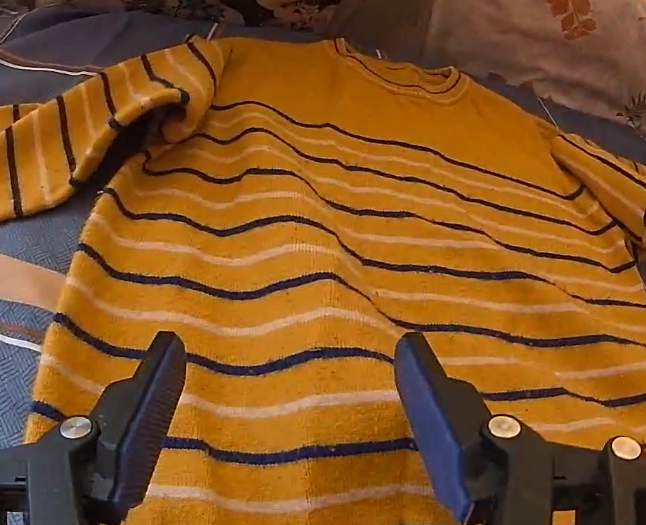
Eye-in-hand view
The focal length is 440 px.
1. is there a yellow striped sweater here
True or false?
True
